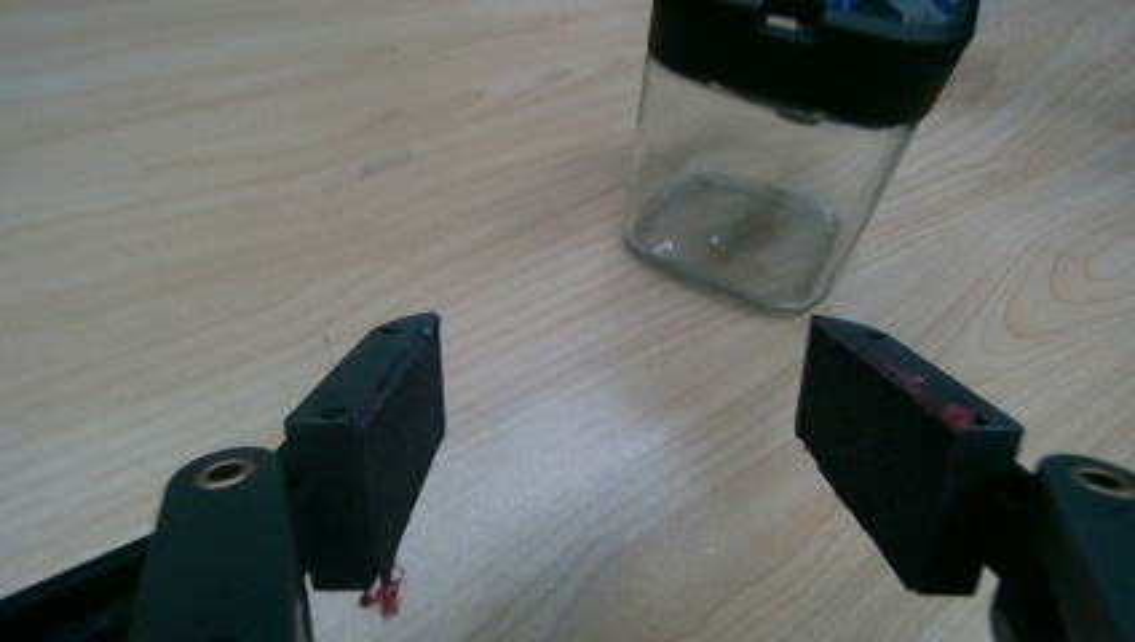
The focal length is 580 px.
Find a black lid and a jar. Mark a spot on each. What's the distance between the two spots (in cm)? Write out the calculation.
Black lid: pixel (849, 60), depth ≈ 13.4 cm
Jar: pixel (793, 86), depth ≈ 14.2 cm
Gap in the image plane ≈ 1.1 cm
Depth gap = 14.2 - 13.4 = 0.8 cm
Distance = √(gap in the image plane² + depth gap²) = √(1.1² + 0.8²) = 1.4 cm
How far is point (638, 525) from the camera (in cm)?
13.6
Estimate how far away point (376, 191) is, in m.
0.218
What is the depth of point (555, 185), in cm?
22.7
